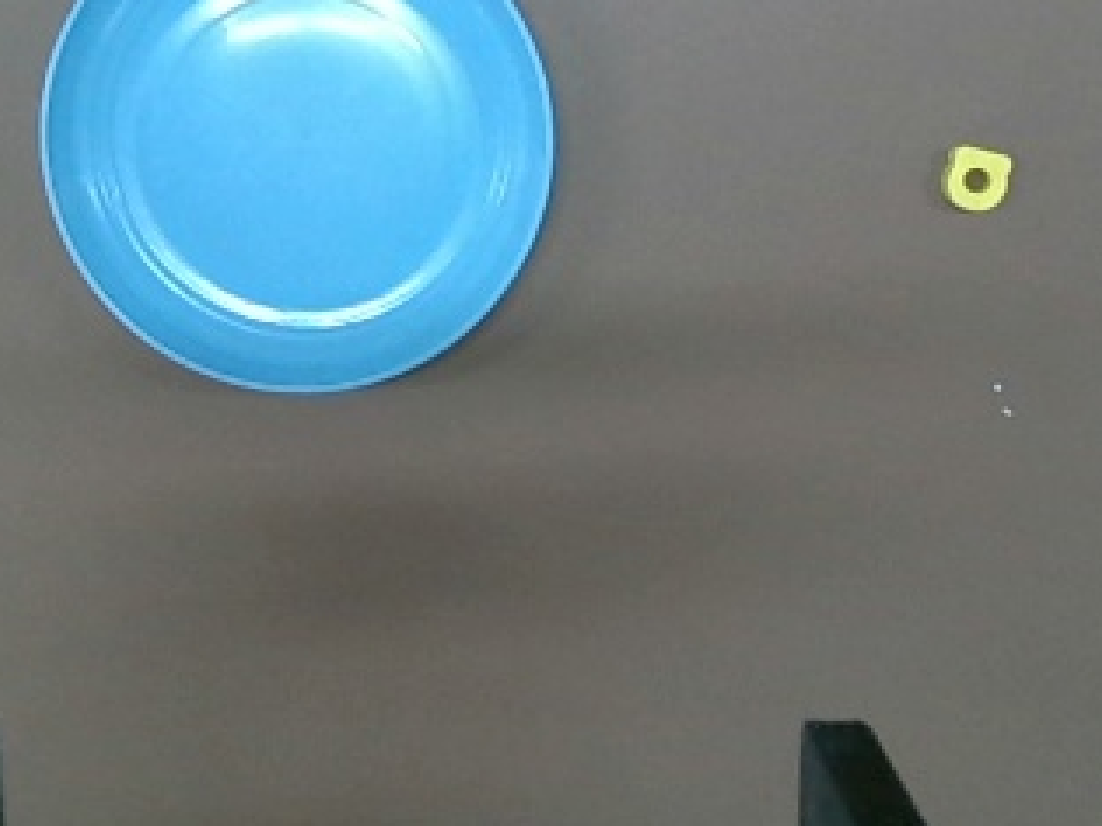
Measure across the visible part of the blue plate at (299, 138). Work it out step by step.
True span ≈ 19.9 cm
Edges: (40, 138), (554, 138)
Span in the image = 554 - 40 = 514 px
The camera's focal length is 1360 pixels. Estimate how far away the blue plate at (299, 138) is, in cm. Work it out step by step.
Distance from the camera = focal length · true span / span in the image = 1360 · 19.9 / 514 = 52.7 cm
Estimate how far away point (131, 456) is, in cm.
56.4
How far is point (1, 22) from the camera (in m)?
0.538
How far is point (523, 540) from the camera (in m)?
0.571
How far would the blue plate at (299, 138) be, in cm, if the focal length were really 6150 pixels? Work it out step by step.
Distance from the camera = focal length · true span / span in the image = 6150 · 19.9 / 514 = 238.1 cm
